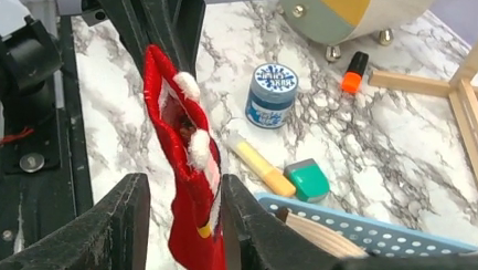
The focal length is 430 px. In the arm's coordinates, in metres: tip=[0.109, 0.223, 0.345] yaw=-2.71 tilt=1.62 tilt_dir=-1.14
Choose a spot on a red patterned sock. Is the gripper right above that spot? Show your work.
Red patterned sock: pixel (180, 121)
Where the gripper would land: (182, 183)
Error right in the picture ≈ -0.001 m
Error up in the picture ≈ 0.037 m
Picture right, in the arm's axes = (cos(yaw), sin(yaw)) = (cos(-2.71), sin(-2.71)) = (-0.908, -0.418)
Picture up, in the arm's axes = (-sin(yaw), cos(yaw)) = (0.418, -0.908)
Move = error right * picture right + error up * picture up = -0.001 * (-0.908, -0.418) + 0.037 * (0.418, -0.908) = (0.016, -0.033) m
Target = tip + move = (0.109, 0.223) + (0.016, -0.033) = (0.125, 0.190) m
Length of the move = sqrt(0.016^2 + (-0.033)^2) = 0.037 m
Lined up (within 0.02 m)? 0.037 >= 0.02, so no
